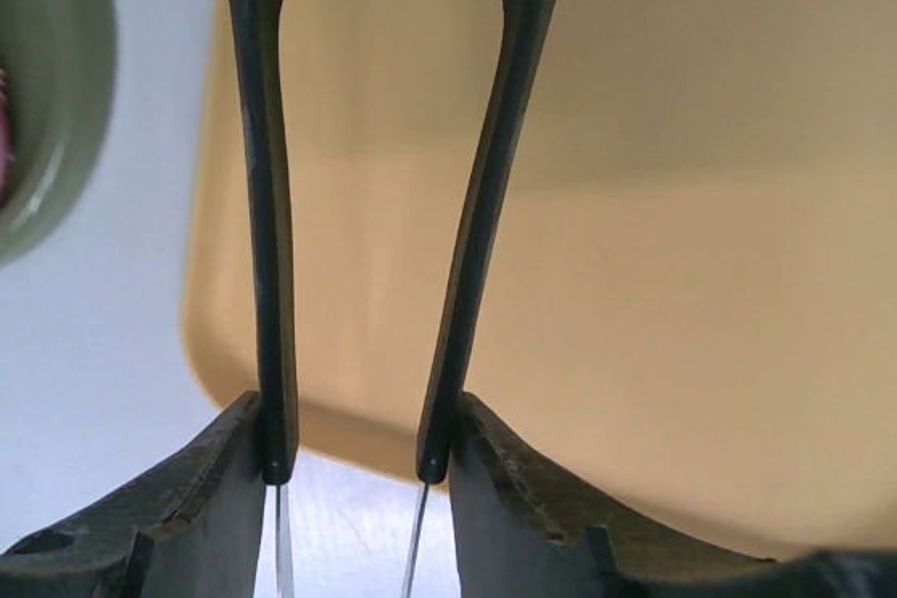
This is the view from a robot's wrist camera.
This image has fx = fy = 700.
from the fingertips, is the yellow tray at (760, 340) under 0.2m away Yes.
